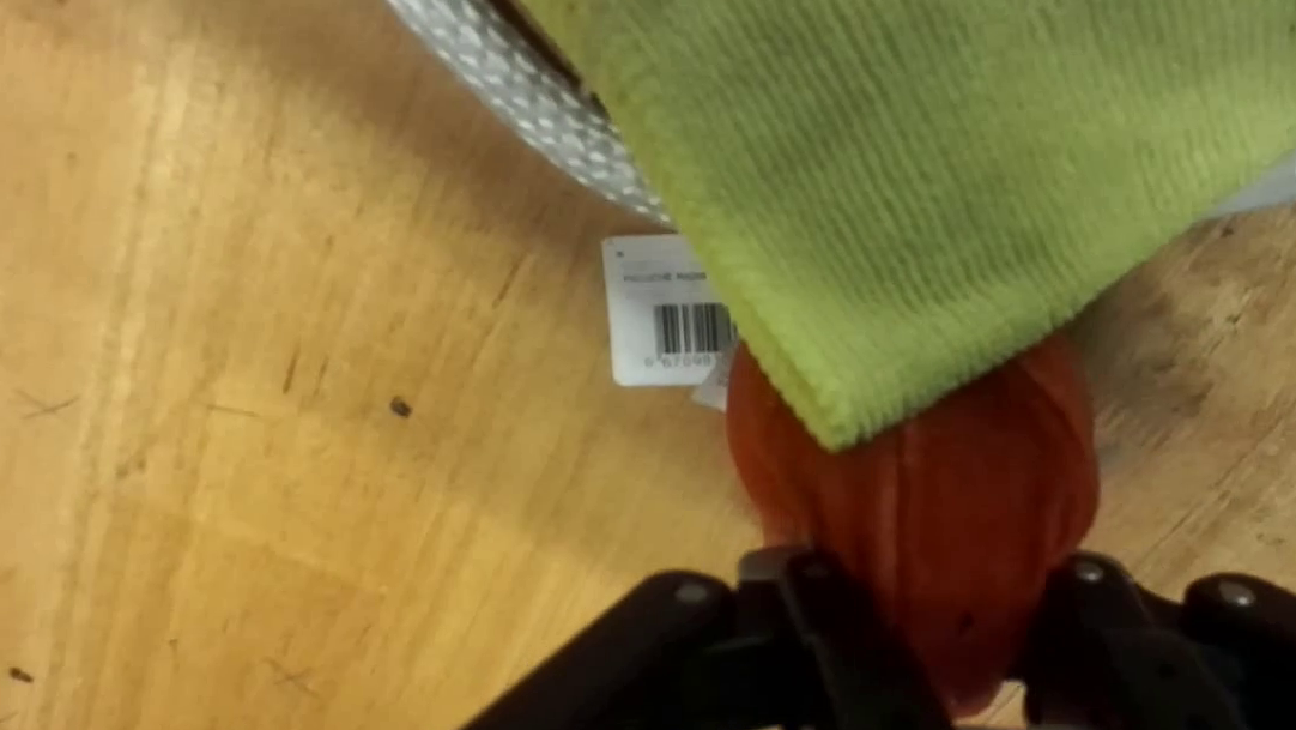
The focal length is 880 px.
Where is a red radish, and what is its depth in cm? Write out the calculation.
Location: (968, 469)
Opposite edges: (764, 534), (1092, 522)
Apparent size = sqrt((1092 - 764)^2 + (534 - 522)^2) = 328 px
Real size ≈ 5.2 cm
Distance = focal length * real size / apparent size = 880 * 5.2 / 328 = 14.0 cm
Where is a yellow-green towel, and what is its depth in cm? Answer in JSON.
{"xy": [992, 157], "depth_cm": 12.2}
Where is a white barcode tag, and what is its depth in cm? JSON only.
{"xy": [668, 319], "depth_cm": 18.1}
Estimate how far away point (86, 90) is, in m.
0.165
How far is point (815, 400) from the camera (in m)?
0.130
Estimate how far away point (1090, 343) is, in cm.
18.0
